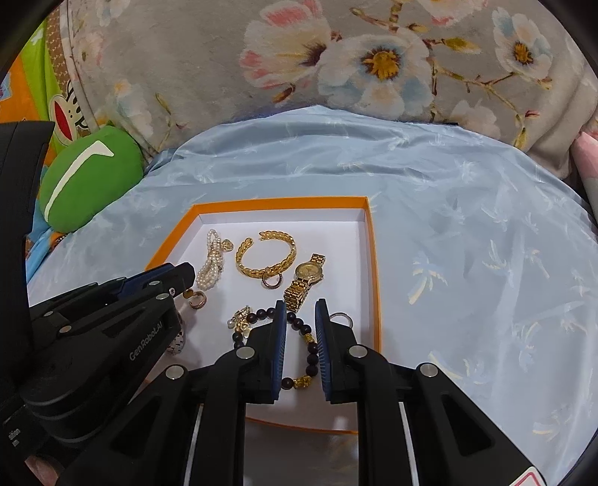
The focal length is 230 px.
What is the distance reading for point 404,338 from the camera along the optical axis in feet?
0.479

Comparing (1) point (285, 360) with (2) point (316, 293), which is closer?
(1) point (285, 360)

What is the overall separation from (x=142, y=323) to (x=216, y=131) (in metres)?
0.451

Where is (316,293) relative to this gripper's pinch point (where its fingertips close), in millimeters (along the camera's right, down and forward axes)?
(11, -2, 56)

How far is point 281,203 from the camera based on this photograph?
24.6 cm

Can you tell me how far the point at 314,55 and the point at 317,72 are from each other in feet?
0.123

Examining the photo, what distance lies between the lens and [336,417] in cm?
11.4

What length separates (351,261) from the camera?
205 mm

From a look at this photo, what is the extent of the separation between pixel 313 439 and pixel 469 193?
0.318 meters

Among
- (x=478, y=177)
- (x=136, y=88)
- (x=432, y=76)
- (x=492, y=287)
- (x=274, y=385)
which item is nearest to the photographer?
(x=274, y=385)

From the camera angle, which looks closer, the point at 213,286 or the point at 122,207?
the point at 213,286

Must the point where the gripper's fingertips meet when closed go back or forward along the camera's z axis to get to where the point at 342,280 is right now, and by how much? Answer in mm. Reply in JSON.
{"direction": "forward", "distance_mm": 62}

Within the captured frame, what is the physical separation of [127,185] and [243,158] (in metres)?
0.341

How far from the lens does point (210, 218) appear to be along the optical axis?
0.902ft

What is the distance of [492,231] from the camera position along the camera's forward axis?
19.7 cm

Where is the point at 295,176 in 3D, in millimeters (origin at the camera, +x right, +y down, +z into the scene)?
(-9, -114, 341)

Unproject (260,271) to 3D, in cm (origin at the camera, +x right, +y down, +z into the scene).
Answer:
(-3.5, 1.8, 20.1)

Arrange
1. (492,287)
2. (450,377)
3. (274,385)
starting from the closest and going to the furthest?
(274,385), (450,377), (492,287)

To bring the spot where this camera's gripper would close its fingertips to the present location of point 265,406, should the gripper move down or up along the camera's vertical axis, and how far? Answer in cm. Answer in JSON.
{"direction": "down", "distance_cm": 6.4}

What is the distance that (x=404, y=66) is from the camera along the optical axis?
0.915ft

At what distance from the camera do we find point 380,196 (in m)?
0.273

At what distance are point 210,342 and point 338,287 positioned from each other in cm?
11.3

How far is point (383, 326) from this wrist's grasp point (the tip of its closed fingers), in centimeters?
6.8

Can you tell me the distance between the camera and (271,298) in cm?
18.8

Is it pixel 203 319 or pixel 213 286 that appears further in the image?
pixel 213 286

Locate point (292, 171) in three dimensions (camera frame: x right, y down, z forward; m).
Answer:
(-0.013, -0.125, 0.348)

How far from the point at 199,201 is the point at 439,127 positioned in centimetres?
45.4
